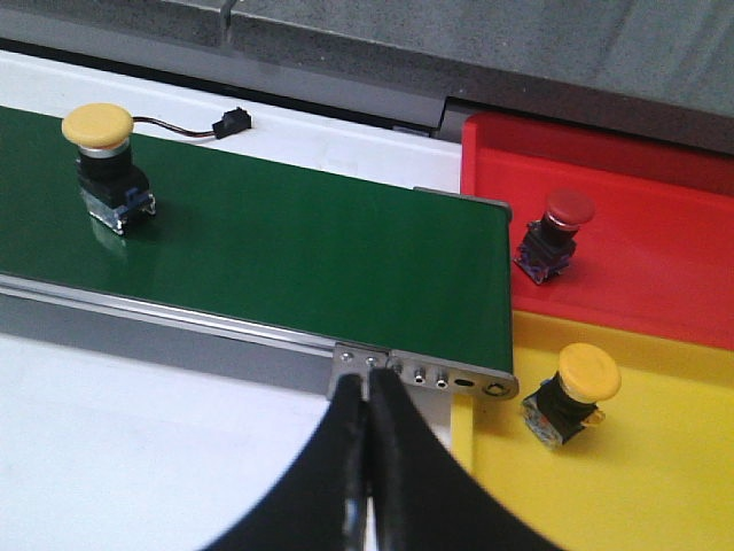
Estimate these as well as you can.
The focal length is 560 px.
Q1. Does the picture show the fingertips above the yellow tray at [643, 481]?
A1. Yes.

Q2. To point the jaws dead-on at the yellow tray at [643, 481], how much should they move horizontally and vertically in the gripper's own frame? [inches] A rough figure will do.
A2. In the gripper's frame, pointing the fingers straight at the yellow tray at [643, 481] calls for a shift of 7 inches right and 8 inches down.

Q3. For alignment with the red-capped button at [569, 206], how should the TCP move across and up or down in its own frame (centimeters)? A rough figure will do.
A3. Move the gripper 15 centimeters right and 4 centimeters down.

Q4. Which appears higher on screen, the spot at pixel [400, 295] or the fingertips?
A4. The spot at pixel [400, 295] is higher in the image.

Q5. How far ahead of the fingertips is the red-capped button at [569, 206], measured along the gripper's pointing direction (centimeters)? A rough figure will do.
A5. Approx. 33 centimeters.

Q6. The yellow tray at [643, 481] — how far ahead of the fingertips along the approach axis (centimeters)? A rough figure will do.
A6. Approx. 21 centimeters.

